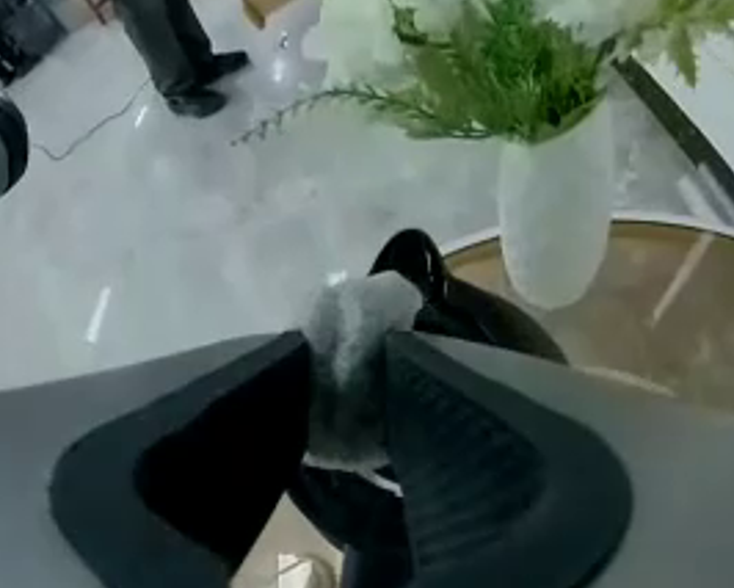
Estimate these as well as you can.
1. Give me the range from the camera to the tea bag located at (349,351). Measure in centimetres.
11.7 cm.
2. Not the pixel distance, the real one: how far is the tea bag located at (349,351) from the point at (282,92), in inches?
59.2 in.
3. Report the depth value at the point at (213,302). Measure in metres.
1.091 m.
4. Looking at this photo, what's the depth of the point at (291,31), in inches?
62.1 in.
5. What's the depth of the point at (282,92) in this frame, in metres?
1.388 m.
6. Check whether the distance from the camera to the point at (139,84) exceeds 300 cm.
No.
